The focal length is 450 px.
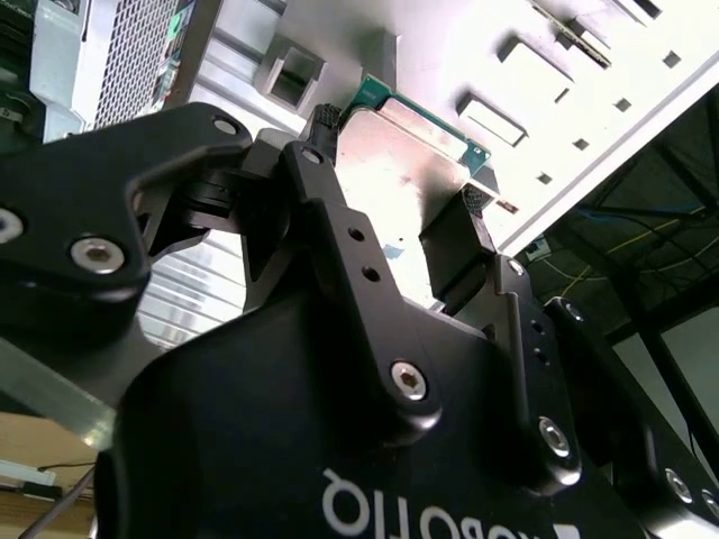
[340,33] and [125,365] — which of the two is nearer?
[125,365]

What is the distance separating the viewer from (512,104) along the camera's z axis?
348 mm

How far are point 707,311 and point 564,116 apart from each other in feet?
4.047

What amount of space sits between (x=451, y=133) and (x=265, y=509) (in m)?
0.134

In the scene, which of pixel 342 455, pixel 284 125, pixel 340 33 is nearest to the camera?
pixel 342 455

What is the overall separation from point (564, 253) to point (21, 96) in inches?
59.71

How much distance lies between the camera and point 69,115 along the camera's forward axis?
0.195 m

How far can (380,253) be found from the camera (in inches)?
3.64

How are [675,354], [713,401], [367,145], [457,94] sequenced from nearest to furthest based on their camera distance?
[367,145] < [457,94] < [713,401] < [675,354]

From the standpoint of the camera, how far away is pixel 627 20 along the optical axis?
11.97 inches

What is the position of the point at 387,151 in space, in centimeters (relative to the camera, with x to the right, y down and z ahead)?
(1.0, -3.9, 15.1)

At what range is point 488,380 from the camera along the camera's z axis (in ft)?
0.301

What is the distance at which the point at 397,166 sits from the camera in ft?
0.501

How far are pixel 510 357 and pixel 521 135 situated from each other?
30.4 cm

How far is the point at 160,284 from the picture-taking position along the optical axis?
51.6 cm

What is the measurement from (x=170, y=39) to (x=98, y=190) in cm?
25.7

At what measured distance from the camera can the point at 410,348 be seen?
7.5 cm

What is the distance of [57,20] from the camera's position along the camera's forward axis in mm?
161

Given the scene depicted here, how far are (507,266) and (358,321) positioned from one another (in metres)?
0.071

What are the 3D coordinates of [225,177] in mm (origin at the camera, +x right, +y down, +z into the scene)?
(-31, -21, 105)

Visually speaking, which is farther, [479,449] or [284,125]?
[284,125]

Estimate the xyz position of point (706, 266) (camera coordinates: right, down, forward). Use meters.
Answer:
(1.225, -0.004, 1.544)

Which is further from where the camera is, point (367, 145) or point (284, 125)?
point (284, 125)
